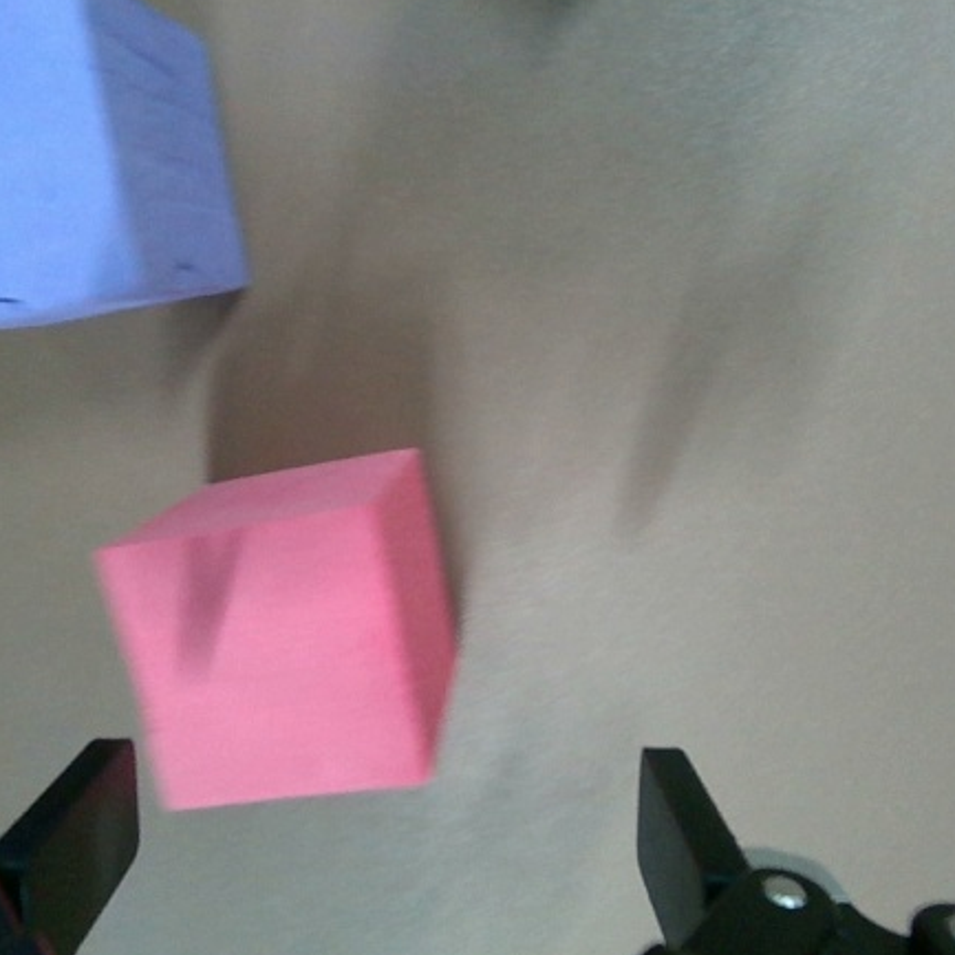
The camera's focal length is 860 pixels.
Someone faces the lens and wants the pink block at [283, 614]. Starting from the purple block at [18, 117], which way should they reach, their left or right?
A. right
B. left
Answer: B
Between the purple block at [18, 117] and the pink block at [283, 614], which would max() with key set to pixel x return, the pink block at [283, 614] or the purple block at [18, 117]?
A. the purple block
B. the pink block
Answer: B
